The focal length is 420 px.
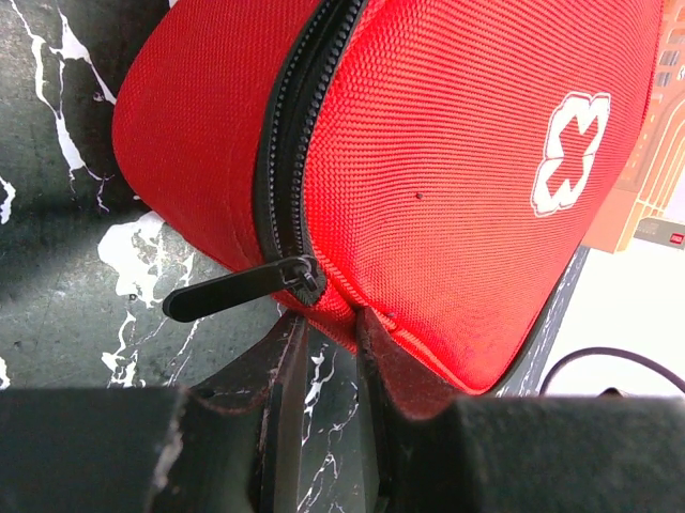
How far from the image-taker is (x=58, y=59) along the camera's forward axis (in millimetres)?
127

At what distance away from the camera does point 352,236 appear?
4.69 inches

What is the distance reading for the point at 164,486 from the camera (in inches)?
1.18

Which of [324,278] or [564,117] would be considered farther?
[564,117]

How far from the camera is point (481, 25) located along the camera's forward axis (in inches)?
4.73

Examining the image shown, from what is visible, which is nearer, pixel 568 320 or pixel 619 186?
pixel 619 186

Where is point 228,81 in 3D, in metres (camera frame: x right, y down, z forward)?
(-0.027, -0.046, 0.107)

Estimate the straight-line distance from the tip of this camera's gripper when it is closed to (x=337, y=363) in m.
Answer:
0.159

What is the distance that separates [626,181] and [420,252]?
427 mm

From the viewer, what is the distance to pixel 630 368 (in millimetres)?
796

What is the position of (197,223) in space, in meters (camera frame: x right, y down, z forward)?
(-0.042, -0.011, 0.127)

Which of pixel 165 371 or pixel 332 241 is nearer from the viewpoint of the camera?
pixel 332 241

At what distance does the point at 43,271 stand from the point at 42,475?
140 mm

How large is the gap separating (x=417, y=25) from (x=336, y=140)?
0.121 ft

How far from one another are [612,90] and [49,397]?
0.220 metres

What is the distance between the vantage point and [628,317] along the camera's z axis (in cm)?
79.0

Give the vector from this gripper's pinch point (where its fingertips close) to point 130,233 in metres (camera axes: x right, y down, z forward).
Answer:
(-0.077, -0.029, 0.012)

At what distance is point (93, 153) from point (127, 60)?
34 mm

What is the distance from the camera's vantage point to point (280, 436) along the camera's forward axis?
6.5 centimetres

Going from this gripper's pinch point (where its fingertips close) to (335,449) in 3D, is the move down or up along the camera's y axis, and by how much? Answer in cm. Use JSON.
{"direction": "down", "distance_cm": 13.5}

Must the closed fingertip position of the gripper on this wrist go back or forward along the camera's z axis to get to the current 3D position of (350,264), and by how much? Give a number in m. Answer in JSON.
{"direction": "back", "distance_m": 0.026}

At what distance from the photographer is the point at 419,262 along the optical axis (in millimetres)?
144

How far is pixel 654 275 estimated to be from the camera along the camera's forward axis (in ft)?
2.492

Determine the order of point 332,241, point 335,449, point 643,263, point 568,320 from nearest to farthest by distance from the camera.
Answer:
point 332,241
point 335,449
point 643,263
point 568,320

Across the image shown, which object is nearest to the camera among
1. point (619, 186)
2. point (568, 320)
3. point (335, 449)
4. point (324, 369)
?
point (324, 369)

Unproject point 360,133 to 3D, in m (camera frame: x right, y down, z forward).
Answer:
(0.006, -0.032, 0.108)

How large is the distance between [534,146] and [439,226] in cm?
5.4
